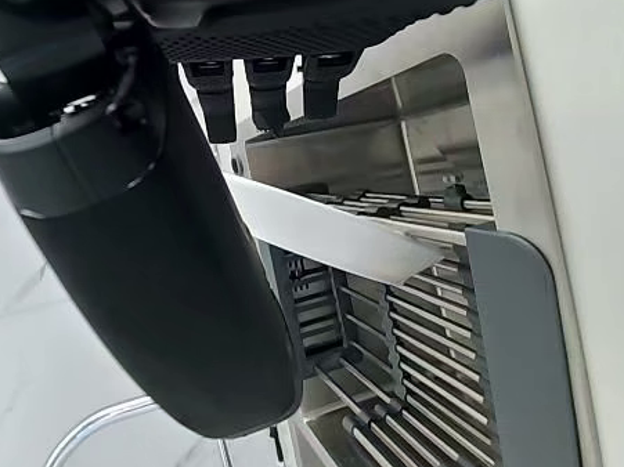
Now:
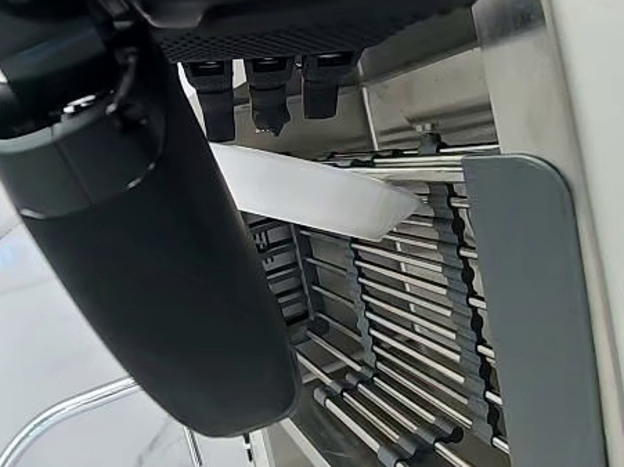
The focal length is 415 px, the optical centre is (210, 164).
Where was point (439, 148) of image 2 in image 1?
[463, 200]
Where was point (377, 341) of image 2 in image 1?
[406, 375]
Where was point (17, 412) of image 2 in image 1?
[67, 413]
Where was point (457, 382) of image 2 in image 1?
[480, 422]
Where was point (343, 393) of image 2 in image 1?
[371, 423]
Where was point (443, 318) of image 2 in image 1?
[468, 360]
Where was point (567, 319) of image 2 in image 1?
[552, 383]
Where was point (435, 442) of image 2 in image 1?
out of view
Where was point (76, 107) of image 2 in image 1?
on the gripper
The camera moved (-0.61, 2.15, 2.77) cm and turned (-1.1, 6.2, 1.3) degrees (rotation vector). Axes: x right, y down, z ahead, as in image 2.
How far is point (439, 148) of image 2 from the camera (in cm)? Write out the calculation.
Same point in image 1: (463, 200)
Lens distortion: small
Corrected for the turn = (463, 200) rotated by (1.1, -6.2, -1.3) degrees = (405, 185)
Shift in y = 185 − 148 = 37 px
Pixels from centre = 185 − 164 = 21 px
Depth = (focal length × move down − pixels from centre × move ahead) / shift = (415 × 2.15 − 21 × 2.77) / 37 = (892.25 − 58.17) / 37 = 834.08 / 37 = 22.5 cm
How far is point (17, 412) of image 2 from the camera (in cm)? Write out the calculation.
Same point in image 1: (67, 413)
Lens distortion: small
Corrected for the turn = (67, 413) rotated by (1.1, -6.2, -1.3) degrees = (23, 417)
Shift in x = 23 − 17 = 6 px, too small to triangulate
Estimated depth ≈ 49.1 cm
